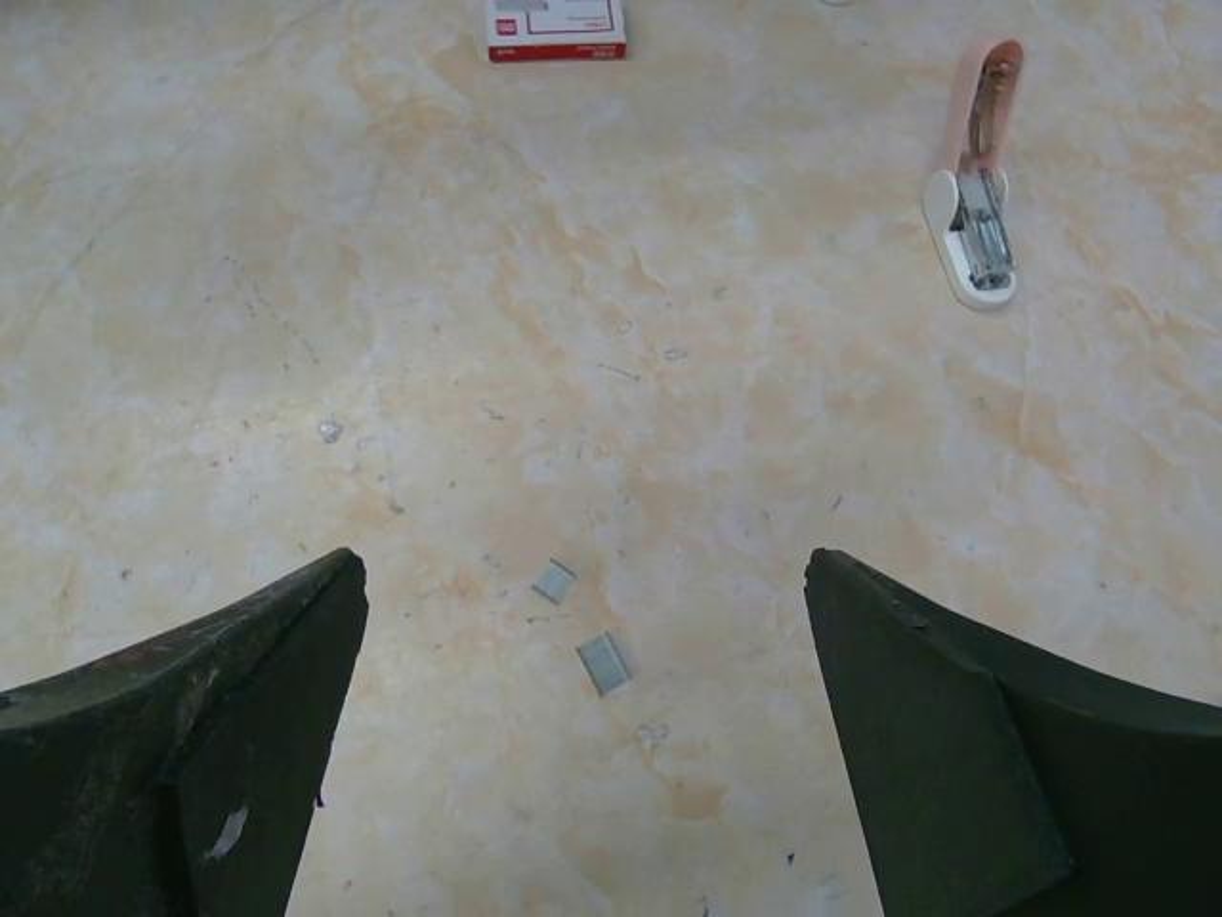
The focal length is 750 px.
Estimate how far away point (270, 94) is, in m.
0.357
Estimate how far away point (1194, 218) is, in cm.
36.5
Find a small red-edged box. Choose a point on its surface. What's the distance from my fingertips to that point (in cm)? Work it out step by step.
Where the fingertips would meet: pixel (592, 566), depth: about 14.9 cm
Small red-edged box: pixel (527, 29), depth: about 36.4 cm
Ahead = object depth - fingertip depth = 36.4 - 14.9 = 21.5 cm
Right of the fingertips: about -3.7 cm
Down from the fingertips: about -23.3 cm
Total distance = sqrt(ahead^2 + right^2 + down^2) = sqrt(21.5^2 + (-3.7)^2 + (-23.3)^2) = 31.9 cm
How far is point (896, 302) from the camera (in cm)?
33.7
